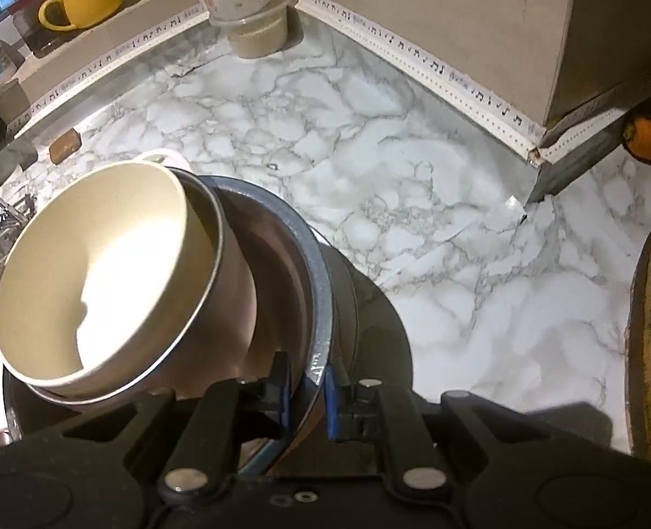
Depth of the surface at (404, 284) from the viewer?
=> 300 millimetres
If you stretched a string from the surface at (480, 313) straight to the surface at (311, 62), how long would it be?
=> 372 millimetres
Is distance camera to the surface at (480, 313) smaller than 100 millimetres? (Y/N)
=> N
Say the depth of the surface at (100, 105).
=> 505 millimetres
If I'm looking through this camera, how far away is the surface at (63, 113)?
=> 477 millimetres
